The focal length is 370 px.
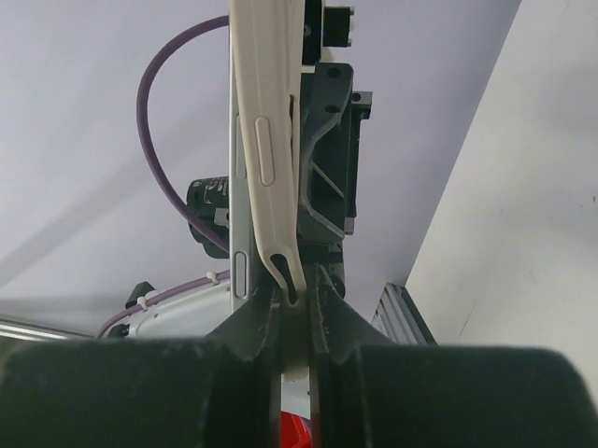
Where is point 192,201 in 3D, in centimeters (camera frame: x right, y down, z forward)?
(-8.5, -2.2, 28.5)

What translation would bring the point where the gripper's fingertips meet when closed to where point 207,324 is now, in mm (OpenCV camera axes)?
(-87, 74, 201)

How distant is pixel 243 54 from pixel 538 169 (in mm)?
440

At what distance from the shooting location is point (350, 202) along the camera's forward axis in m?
0.215

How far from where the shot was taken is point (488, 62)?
0.636 m

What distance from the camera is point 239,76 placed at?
9.3cm

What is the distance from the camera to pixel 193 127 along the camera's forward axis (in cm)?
65.4

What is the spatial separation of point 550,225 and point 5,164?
0.872 metres

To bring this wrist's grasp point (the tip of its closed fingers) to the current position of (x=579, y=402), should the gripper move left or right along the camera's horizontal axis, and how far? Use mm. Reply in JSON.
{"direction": "right", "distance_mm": 25}

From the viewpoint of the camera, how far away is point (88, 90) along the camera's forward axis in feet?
2.057

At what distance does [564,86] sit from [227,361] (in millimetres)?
513

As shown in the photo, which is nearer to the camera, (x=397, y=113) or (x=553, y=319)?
(x=553, y=319)

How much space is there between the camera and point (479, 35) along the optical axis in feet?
2.037

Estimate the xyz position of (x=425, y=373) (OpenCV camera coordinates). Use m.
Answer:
(0.011, 0.013, 0.032)

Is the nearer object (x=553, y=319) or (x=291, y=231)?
(x=291, y=231)

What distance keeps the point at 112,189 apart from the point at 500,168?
0.663 metres

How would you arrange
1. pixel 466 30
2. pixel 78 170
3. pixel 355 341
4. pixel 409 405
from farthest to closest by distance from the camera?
pixel 78 170 > pixel 466 30 > pixel 355 341 > pixel 409 405

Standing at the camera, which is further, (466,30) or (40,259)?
(40,259)

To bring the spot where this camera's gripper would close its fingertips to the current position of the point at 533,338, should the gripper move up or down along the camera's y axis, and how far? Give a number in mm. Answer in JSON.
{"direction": "down", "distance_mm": 94}

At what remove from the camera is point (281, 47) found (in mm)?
92

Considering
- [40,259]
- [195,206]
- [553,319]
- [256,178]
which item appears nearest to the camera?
[256,178]

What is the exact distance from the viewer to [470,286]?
496mm

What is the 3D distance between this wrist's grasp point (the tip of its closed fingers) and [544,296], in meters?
0.335

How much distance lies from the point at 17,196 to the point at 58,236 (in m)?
0.103

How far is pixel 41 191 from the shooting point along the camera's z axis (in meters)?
0.693

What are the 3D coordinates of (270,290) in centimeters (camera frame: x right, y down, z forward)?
(-0.9, 1.9, 11.0)
